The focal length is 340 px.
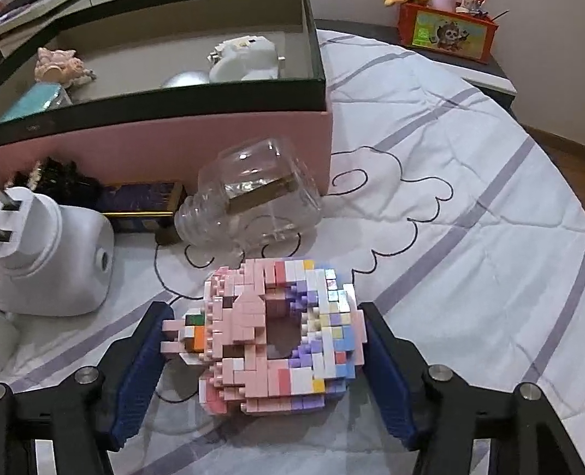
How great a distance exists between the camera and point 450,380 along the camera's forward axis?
7.5 cm

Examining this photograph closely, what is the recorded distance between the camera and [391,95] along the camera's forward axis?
0.205 metres

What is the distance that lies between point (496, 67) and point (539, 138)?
63.3 cm

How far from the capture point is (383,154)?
0.171m

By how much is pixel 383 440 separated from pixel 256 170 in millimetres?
108

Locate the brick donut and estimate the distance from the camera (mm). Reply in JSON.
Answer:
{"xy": [283, 330], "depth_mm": 115}

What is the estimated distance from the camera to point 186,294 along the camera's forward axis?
129mm

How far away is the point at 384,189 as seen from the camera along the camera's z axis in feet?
0.516

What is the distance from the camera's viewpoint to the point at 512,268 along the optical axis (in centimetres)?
12.9

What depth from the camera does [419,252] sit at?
0.447 ft

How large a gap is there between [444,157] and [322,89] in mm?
92

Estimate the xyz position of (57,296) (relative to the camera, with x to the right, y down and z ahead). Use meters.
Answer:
(-0.091, 0.024, 0.108)

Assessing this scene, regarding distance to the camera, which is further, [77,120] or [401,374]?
[77,120]

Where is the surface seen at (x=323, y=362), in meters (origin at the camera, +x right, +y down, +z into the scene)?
(0.009, 0.036, 0.092)

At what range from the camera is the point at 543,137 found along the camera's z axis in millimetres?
1267

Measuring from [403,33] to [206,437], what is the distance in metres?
1.217

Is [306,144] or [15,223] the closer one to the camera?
[15,223]

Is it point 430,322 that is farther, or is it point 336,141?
point 336,141
